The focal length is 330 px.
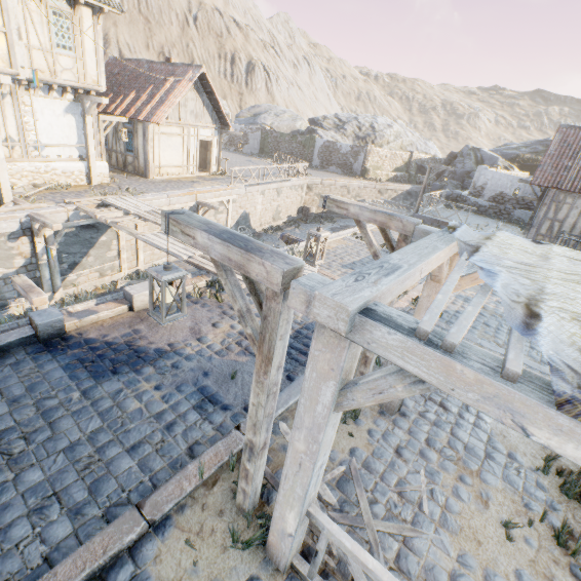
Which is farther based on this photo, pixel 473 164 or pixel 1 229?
pixel 473 164

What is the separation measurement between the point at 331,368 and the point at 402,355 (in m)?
0.52

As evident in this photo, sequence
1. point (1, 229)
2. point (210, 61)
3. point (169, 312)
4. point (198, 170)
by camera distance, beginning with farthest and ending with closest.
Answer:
point (210, 61), point (198, 170), point (1, 229), point (169, 312)

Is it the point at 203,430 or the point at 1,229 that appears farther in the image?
the point at 1,229

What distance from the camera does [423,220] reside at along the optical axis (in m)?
20.7

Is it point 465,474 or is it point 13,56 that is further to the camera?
point 13,56

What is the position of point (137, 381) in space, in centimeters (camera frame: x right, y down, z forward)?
(-237, 139, 509)

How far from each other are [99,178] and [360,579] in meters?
17.7

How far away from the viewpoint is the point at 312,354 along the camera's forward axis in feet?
7.42

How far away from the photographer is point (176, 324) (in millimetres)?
6518

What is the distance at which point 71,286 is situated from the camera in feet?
40.9

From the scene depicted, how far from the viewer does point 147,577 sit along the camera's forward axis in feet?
10.2

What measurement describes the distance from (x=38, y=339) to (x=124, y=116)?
16.1m

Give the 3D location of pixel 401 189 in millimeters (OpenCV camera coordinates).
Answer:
(10976, -10044, 32221)

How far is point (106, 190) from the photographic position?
13.7 m

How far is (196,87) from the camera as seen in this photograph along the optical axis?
18.3m

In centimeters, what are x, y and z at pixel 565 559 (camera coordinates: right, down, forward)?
(306, 299, 386)

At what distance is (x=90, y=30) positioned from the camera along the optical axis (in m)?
12.5

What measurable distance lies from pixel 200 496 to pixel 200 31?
260 feet

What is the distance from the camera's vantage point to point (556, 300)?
7.23ft

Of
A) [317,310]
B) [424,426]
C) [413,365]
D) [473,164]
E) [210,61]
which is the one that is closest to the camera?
[413,365]

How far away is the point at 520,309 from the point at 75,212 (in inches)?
527

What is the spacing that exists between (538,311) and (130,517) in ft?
13.4
